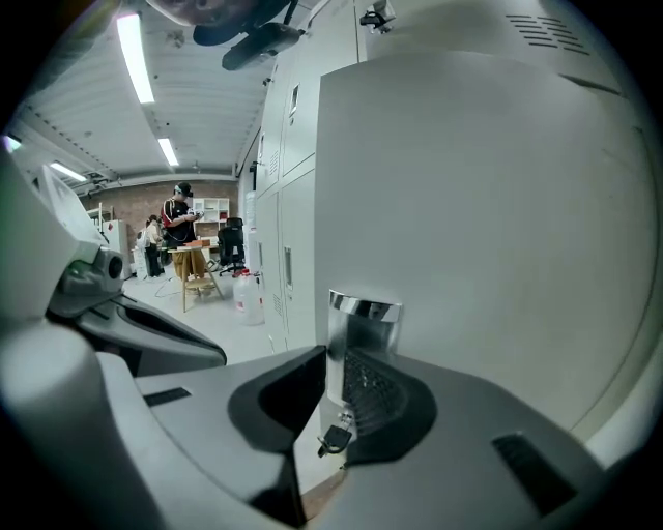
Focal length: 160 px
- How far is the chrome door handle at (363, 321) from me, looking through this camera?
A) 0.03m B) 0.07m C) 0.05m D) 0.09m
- D) 0.09m
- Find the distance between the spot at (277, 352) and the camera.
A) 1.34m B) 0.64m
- B) 0.64m
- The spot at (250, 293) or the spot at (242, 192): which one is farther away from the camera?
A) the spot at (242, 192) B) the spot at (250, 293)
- A) the spot at (242, 192)
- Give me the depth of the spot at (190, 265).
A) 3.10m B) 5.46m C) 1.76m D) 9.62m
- C) 1.76m
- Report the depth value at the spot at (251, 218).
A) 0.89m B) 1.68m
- B) 1.68m
